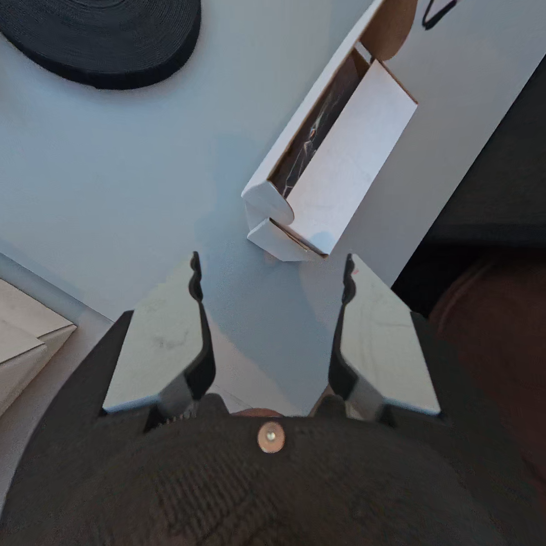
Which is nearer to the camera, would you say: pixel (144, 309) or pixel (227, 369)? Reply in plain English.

Of pixel (144, 309) and pixel (227, 369), nearest the camera position is pixel (144, 309).

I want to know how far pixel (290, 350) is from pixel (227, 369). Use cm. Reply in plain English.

The distance separating pixel (290, 350) and pixel (227, 369) is roughly 7.6 cm.

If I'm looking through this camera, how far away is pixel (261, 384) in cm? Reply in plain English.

The distance from the camera to pixel (261, 384) is 27.2 cm.

